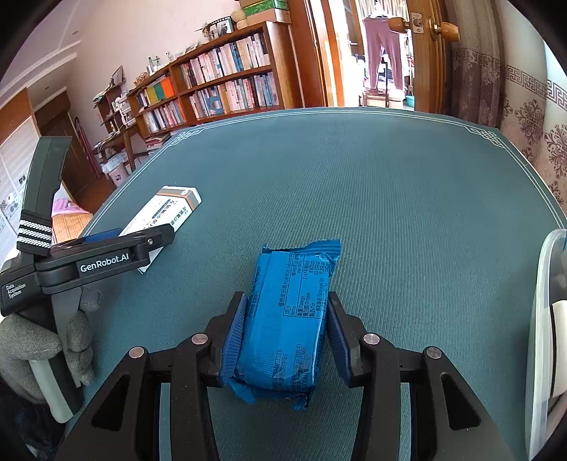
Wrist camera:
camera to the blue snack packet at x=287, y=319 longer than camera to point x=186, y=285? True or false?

false

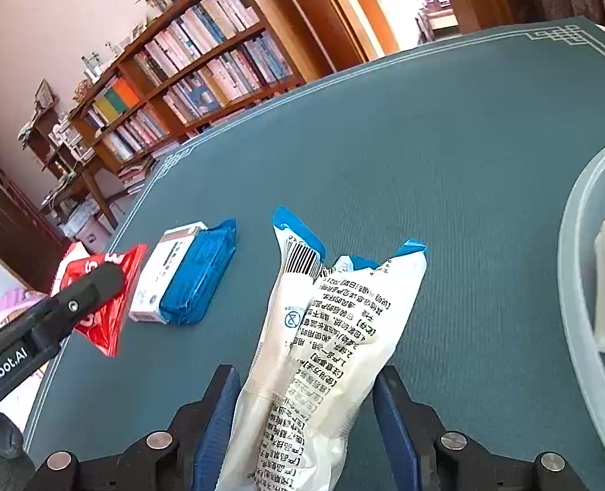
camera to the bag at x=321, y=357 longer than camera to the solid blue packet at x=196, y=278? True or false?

false

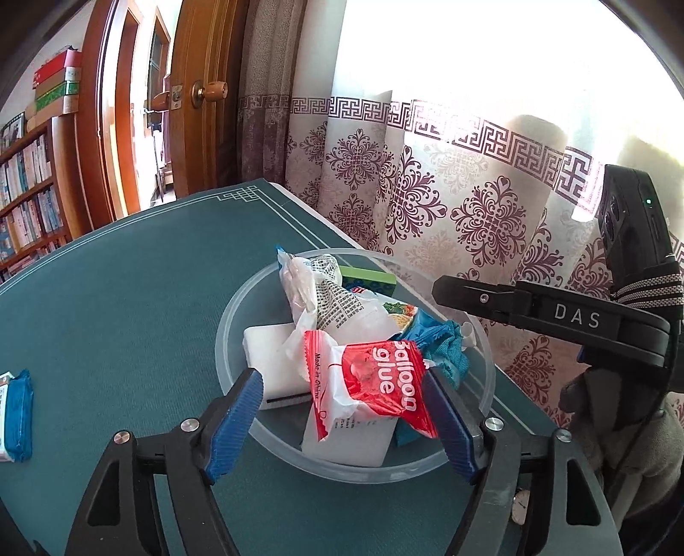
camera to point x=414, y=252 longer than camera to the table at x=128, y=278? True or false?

true

